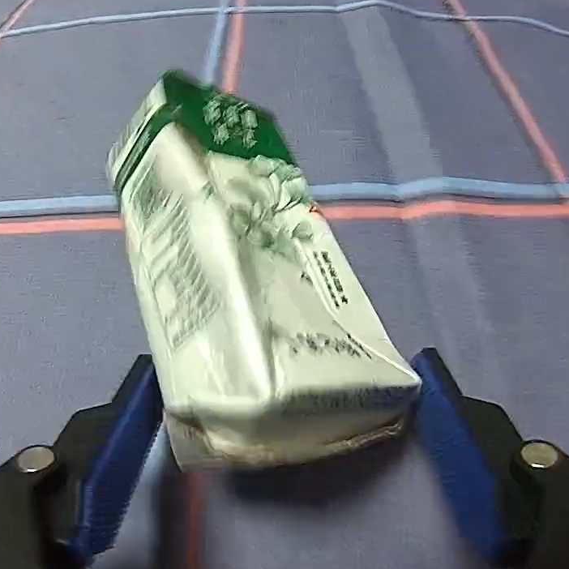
1. In a selfie-style mirrored version of this photo, is the purple plaid cloth at (532,210) on the right side?
no
2. If the purple plaid cloth at (532,210) had to be moved to sit on the centre marker, should it go left or right?
left
